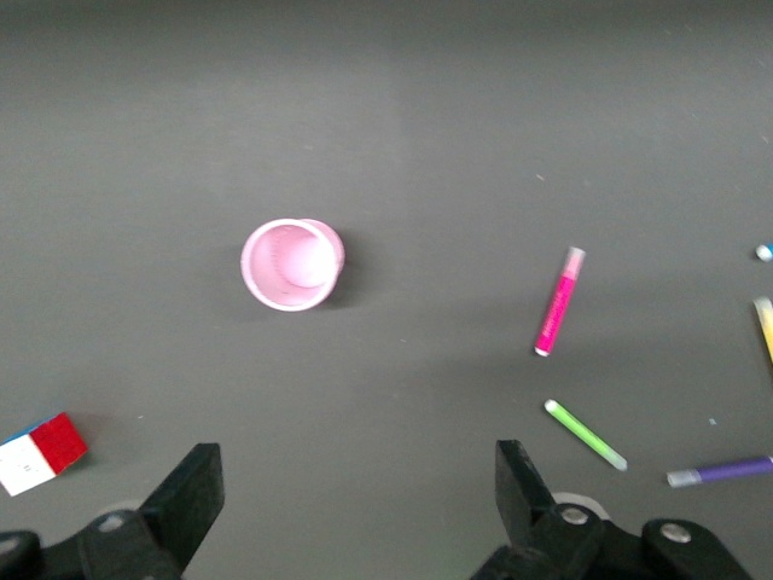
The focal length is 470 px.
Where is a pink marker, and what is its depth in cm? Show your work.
Location: (558, 303)
Edge pixels: (540, 355), (579, 249)
Apparent span = sqrt((579 - 540)^2 + (355 - 249)^2) = 113 px
Actual span ≈ 13.4 cm
Distance from the camera = focal length * actual span / apparent span = 470 * 13.4 / 113 = 55.7 cm
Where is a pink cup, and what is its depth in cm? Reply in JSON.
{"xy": [292, 265], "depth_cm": 54.8}
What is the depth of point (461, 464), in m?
0.598
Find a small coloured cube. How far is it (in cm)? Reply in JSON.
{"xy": [42, 451], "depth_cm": 53.7}
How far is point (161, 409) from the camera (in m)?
0.584
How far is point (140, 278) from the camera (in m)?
0.552
